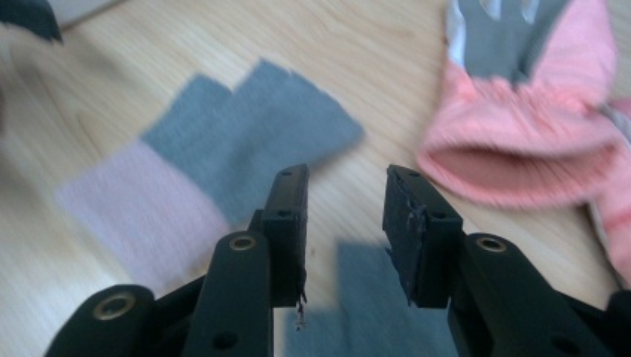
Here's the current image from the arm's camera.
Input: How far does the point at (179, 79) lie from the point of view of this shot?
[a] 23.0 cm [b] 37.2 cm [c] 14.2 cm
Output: [a] 23.0 cm
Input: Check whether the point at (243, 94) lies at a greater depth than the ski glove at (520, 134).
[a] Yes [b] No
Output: [a] Yes
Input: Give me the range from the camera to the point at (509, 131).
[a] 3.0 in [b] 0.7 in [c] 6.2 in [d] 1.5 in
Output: [c] 6.2 in
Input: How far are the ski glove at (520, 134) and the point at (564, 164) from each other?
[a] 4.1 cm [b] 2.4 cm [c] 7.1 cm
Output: [a] 4.1 cm
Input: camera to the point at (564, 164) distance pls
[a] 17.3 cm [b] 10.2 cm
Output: [a] 17.3 cm
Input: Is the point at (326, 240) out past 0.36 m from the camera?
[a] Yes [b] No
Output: [b] No
